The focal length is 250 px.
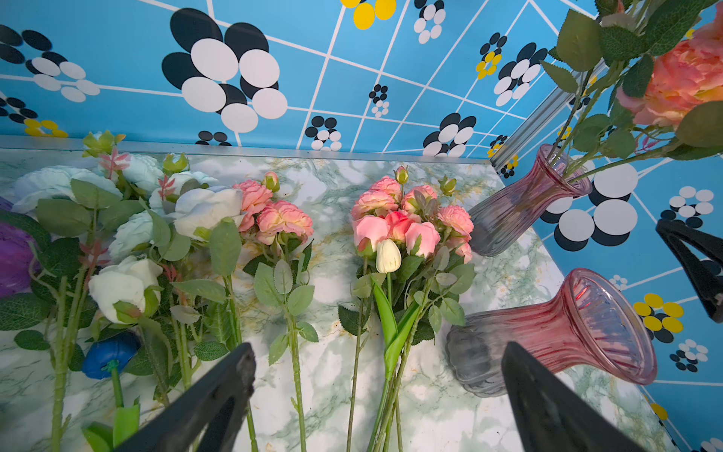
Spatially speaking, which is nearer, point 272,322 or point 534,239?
point 272,322

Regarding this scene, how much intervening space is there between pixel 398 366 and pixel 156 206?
14.03 inches

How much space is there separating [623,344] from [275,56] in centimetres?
55.0

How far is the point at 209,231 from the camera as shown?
27.8cm

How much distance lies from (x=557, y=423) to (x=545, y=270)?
0.648 m

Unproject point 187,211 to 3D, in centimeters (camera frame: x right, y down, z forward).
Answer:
(-20.2, -0.2, 27.3)

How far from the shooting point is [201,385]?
7.0cm

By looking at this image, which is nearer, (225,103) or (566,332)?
(566,332)

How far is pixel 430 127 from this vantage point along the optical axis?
0.627m

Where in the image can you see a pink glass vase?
[519, 207]

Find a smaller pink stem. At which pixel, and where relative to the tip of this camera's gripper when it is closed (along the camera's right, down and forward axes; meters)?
(274,215), offset (-0.134, -0.047, 0.246)

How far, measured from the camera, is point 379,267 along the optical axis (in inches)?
14.20

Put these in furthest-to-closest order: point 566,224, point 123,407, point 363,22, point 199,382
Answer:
point 566,224, point 363,22, point 123,407, point 199,382

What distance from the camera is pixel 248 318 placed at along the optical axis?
0.316 metres

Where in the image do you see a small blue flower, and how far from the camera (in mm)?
(112, 351), 236 mm

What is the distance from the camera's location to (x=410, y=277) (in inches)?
15.05

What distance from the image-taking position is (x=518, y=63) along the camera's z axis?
55.6cm

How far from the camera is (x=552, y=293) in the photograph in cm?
56.6

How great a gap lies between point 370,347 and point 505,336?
17.6 cm

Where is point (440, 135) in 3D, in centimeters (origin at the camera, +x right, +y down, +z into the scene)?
(17.7, -19.0, 66.9)
